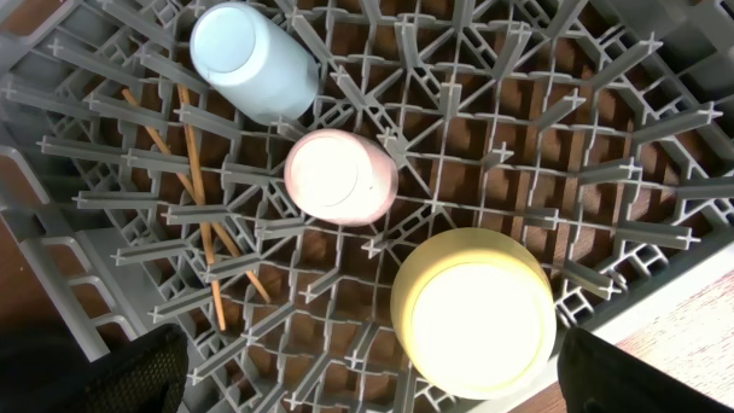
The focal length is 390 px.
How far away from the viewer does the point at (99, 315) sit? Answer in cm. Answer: Roughly 31.1 cm
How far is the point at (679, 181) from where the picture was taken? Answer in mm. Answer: Roughly 310 mm
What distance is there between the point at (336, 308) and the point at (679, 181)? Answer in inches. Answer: Roughly 12.0 in
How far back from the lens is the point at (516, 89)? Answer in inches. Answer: Roughly 13.0 in
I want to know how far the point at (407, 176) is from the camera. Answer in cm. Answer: Roughly 34.2 cm
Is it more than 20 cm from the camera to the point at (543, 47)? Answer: Yes
